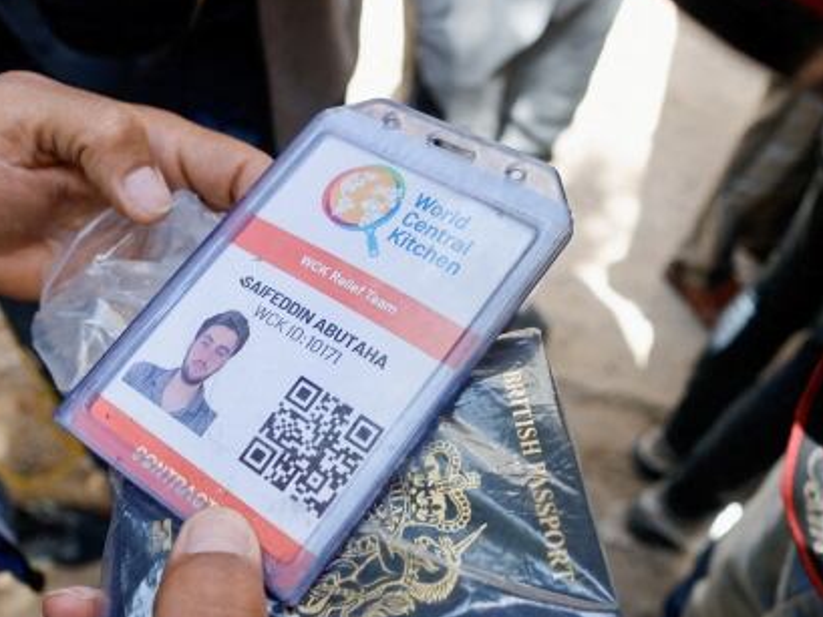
**Question:** Can you tell if the id badge is more than 40 cm away from the camera?
**Answer:** no

**Question:** Can you tell if pixel (93, 137) is more than 50 cm away from the camera?
**Answer:** no

**Question:** Can you tell if pixel (387, 232) is more than 17 cm away from the camera?
**Answer:** yes

